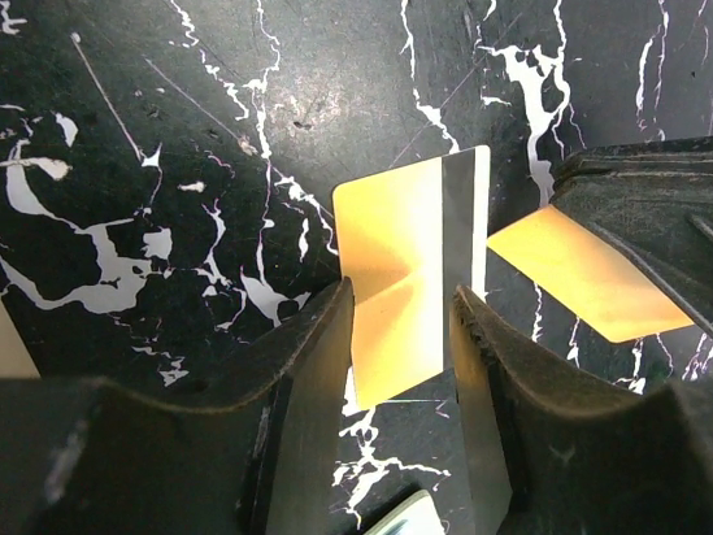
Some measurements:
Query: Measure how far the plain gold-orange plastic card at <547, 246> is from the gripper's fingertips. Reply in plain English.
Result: The straight-line distance between the gripper tips and the plain gold-orange plastic card at <547, 246> is 2.3 inches.
